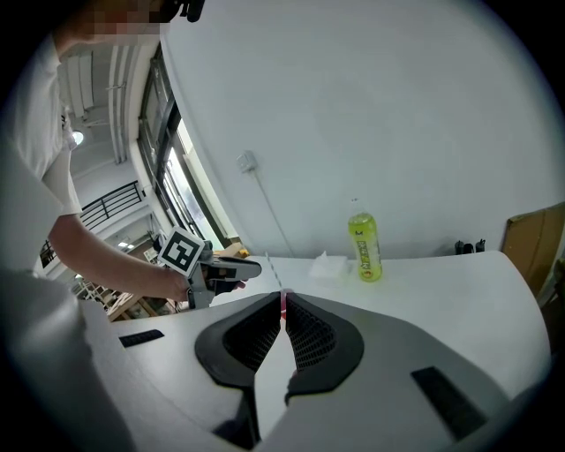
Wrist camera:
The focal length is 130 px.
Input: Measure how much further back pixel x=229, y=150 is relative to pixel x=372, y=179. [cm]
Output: 24.1 centimeters.
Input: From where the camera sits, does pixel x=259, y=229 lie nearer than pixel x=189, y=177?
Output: Yes.
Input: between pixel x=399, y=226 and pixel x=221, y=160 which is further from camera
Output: Pixel x=221, y=160.
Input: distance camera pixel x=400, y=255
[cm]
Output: 41.6 centimeters.
